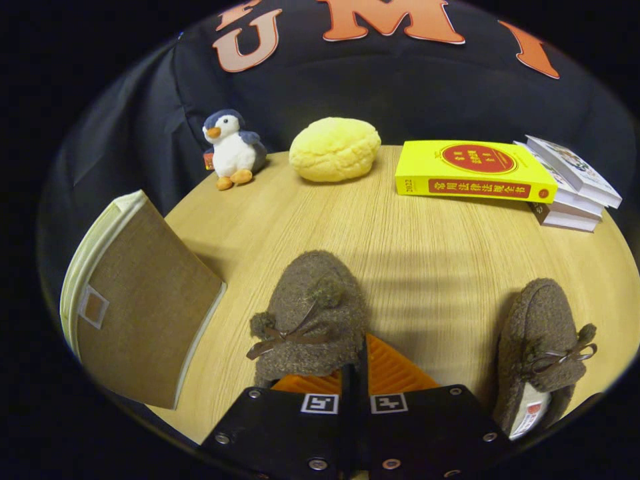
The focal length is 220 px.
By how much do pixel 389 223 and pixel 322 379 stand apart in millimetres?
241

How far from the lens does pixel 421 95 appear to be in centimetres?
37.9

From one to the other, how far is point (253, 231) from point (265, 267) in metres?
0.096

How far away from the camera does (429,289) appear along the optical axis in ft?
0.657

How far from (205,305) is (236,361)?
0.091 metres

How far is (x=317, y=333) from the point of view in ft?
0.366

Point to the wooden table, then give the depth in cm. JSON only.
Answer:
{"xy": [431, 254], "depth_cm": 23.0}

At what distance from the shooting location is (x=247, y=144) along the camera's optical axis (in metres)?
0.450

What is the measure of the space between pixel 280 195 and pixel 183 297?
275mm

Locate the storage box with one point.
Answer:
(137, 307)

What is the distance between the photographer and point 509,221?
22.6cm

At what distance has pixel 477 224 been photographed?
0.785ft

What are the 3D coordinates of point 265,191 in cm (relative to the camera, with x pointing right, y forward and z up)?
(-11.6, 44.0, 11.7)

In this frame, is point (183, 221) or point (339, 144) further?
point (183, 221)

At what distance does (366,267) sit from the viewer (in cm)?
24.4

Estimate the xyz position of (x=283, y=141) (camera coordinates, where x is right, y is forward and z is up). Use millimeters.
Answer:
(-136, 670, 380)

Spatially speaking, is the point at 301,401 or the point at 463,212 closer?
the point at 301,401

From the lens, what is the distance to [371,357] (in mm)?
105

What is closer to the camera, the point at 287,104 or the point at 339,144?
the point at 339,144
